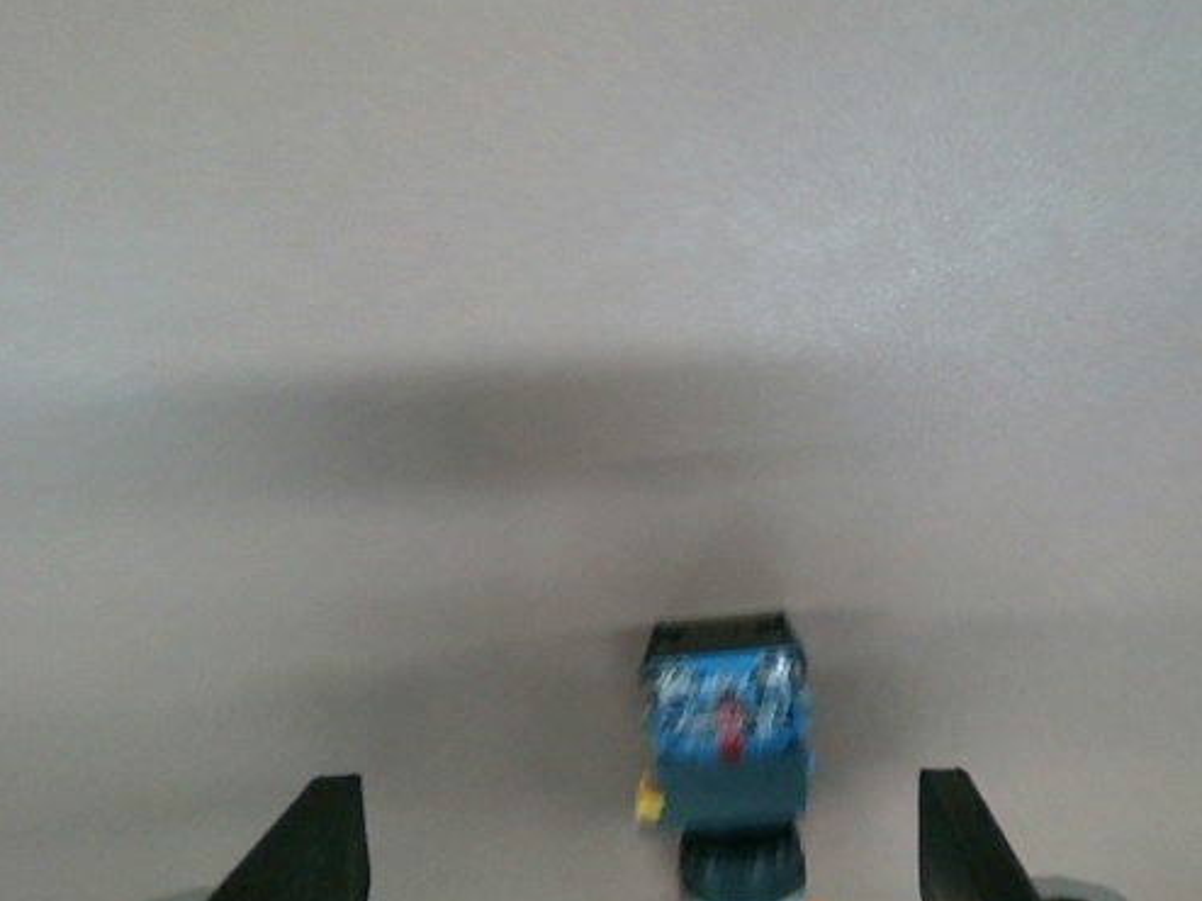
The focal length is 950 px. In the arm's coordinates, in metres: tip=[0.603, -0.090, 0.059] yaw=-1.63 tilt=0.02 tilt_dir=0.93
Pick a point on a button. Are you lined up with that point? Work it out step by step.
Button: at (731, 778)
Where the gripper would land: (653, 714)
Gap right in the image ≈ 0.017 m
Gap up in the image ≈ -0.014 m
Image right, in the arm's axes = (cos(yaw), sin(yaw)) = (cos(-1.63), sin(-1.63)) = (-0.059, -0.998)
Image up, in the arm's axes = (-sin(yaw), cos(yaw)) = (0.998, -0.059)
Move = gap right * image right + gap up * image up = 0.017 * (-0.059, -0.998) + (-0.014) * (0.998, -0.059) = (-0.015, -0.016) m
Goal = tip + move = (0.603, -0.090) + (-0.015, -0.016) = (0.588, -0.106) m
Length of the move = sqrt((-0.015)^2 + (-0.016)^2) = 0.022 m
Lined up (within 0.02 m)? 0.022 >= 0.02, so no
